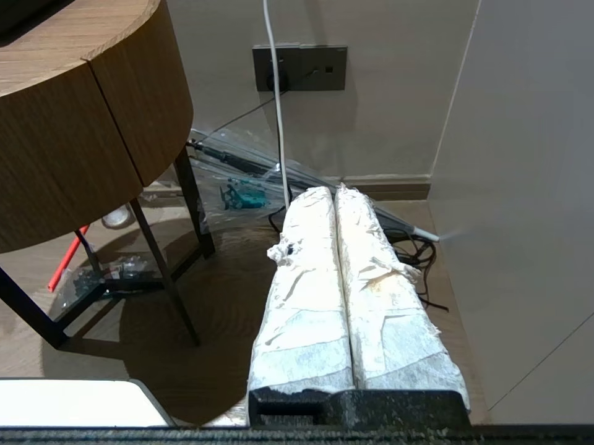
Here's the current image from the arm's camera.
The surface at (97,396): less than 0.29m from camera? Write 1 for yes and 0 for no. 0
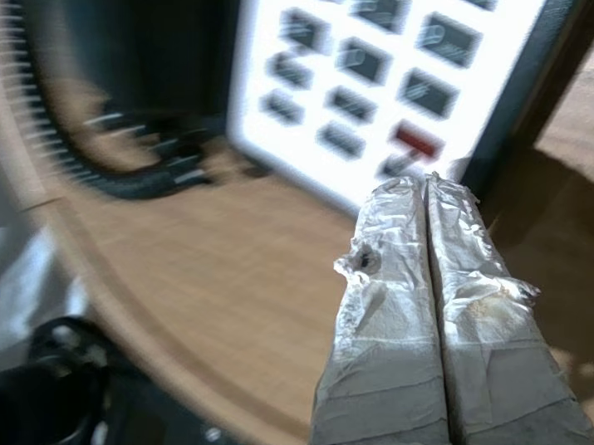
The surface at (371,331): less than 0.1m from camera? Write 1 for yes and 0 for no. 1
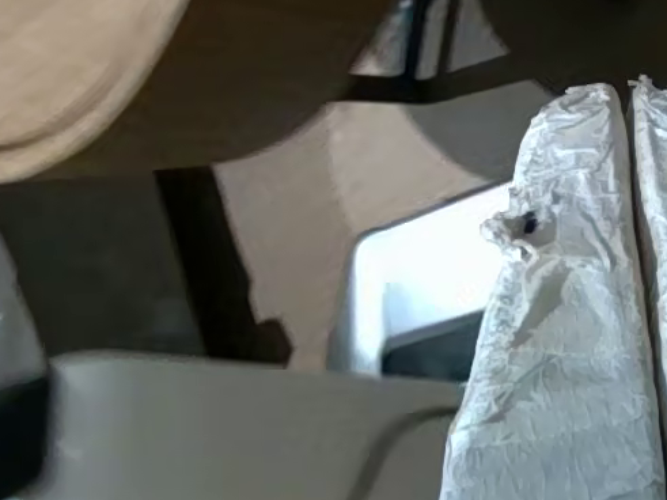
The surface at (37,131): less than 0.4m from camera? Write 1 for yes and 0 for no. 0
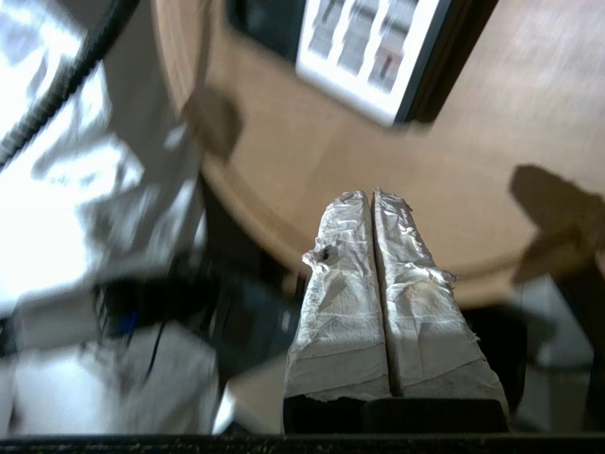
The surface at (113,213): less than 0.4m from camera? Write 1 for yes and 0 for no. 0
